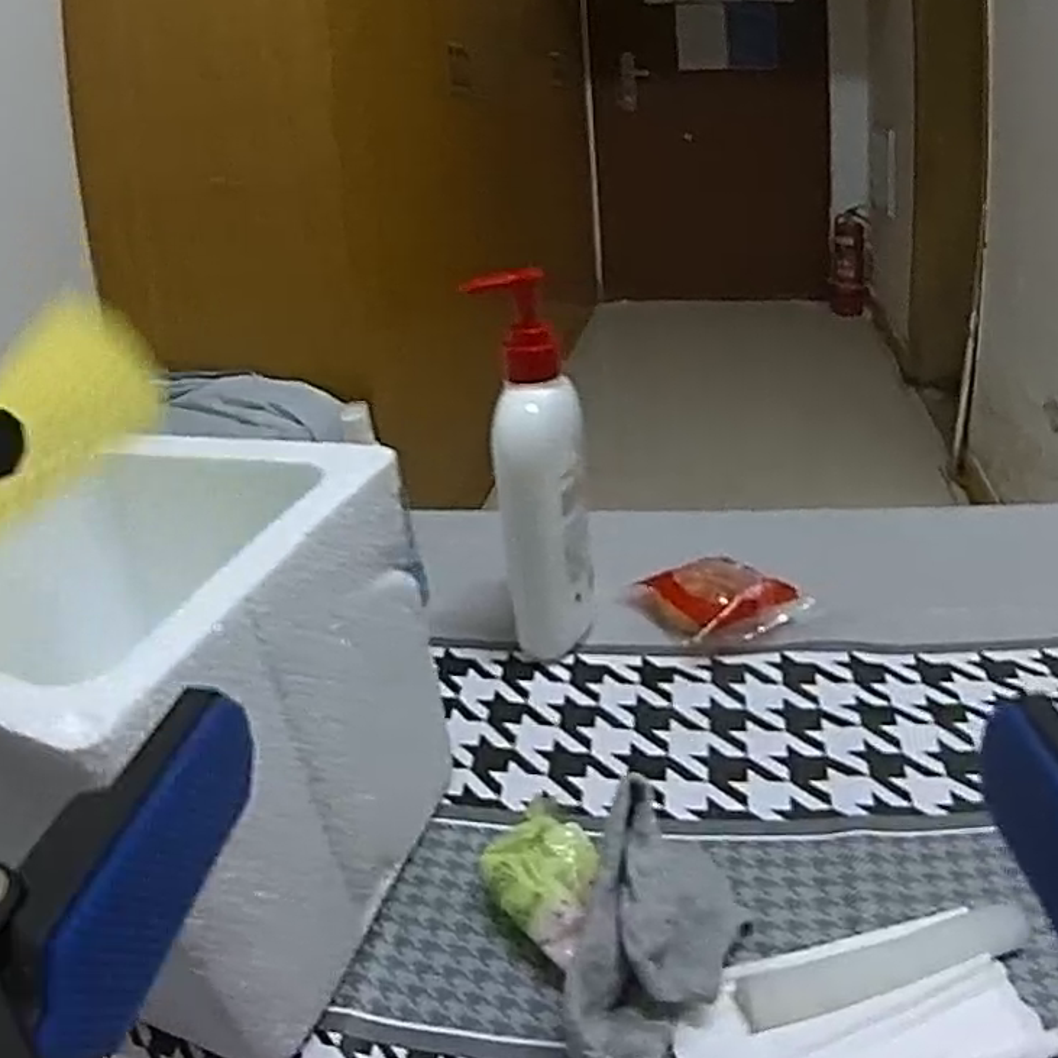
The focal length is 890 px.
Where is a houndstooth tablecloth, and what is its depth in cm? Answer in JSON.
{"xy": [757, 718], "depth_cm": 40.7}
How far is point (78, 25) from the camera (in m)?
1.323
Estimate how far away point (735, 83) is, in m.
3.589
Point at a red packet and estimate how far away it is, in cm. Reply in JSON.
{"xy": [715, 594], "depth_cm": 46.8}
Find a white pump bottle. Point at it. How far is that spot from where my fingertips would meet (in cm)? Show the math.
Where the fingertips would meet: pixel (621, 687), depth: about 12.9 cm
White pump bottle: pixel (543, 498), depth: about 42.5 cm
Ahead = object depth - fingertip depth = 42.5 - 12.9 = 29.6 cm
Right of the fingertips: about -3.5 cm
Down from the fingertips: about -1.0 cm
Distance = sqrt(ahead^2 + right^2 + down^2) = sqrt(29.6^2 + (-3.5)^2 + (-1.0)^2) = 29.8 cm
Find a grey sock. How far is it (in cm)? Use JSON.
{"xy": [643, 919], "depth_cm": 24.9}
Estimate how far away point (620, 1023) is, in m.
0.245
